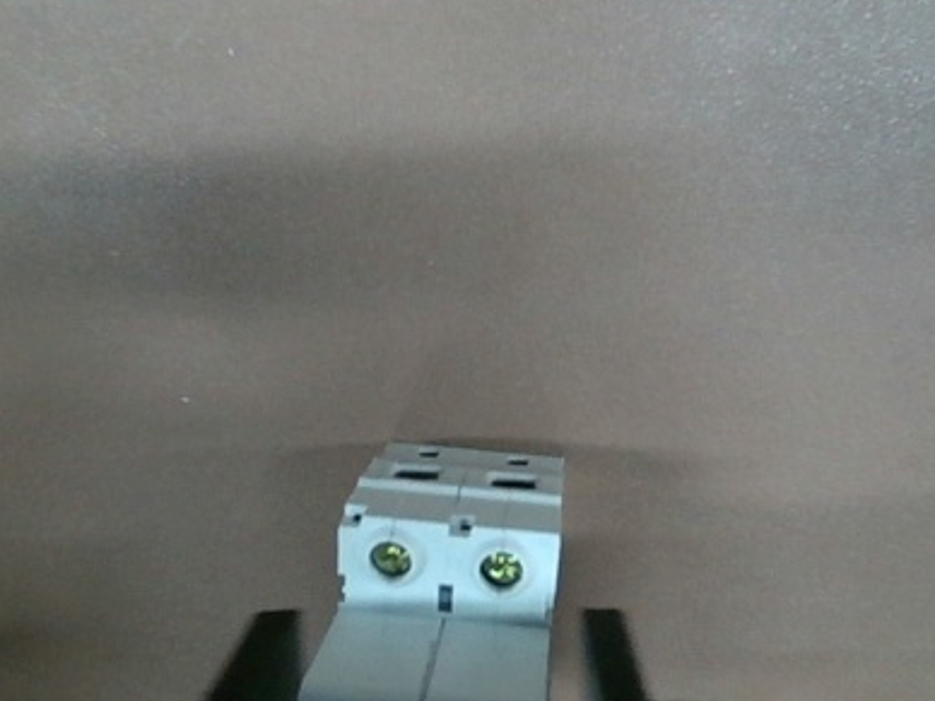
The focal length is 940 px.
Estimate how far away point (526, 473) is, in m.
0.177
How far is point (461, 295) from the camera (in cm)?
18.3
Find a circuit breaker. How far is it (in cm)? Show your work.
Position in the image: (442, 699)
Edge pixels: (311, 663), (551, 681)
Apparent size = √((551 - 311)² + (681 - 663)²) = 241 px
Physical size ≈ 3.6 cm
Depth = focal length · physical size / apparent size = 940 · 3.6 / 241 = 14.0 cm
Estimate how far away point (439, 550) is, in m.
0.149
